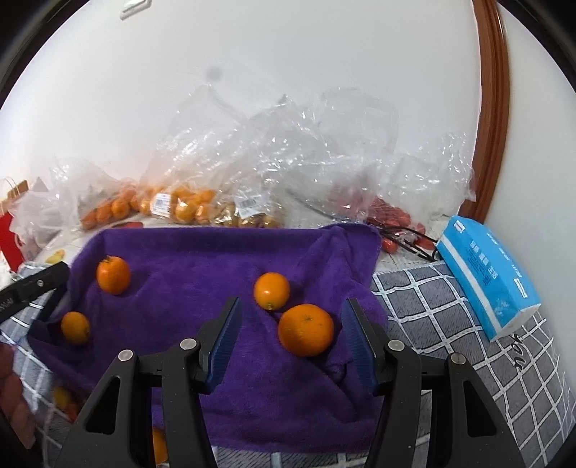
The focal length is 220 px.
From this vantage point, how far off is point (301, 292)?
209 millimetres.
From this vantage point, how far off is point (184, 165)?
322 millimetres.
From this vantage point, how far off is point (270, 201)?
299 millimetres.
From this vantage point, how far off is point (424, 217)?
325 millimetres.
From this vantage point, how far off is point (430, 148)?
306 millimetres.
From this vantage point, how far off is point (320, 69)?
292 millimetres.
